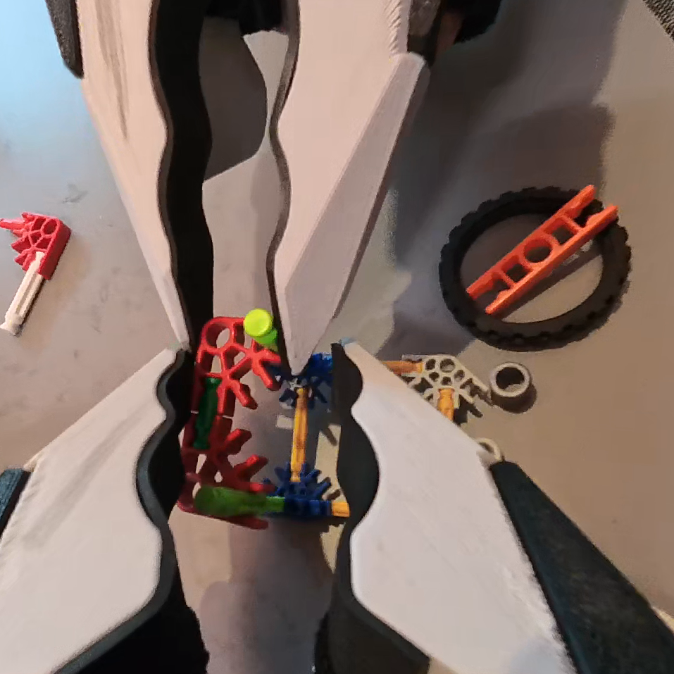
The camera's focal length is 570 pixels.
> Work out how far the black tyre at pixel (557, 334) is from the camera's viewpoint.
The distance between the camera and the black tyre at pixel (557, 334) comes out to 15.1 cm.
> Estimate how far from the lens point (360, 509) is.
In camera coordinates, point (360, 509) has a depth of 10.1 cm.
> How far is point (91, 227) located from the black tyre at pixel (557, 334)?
A straight line from point (91, 227) to the black tyre at pixel (557, 334) would be 16.8 cm long.
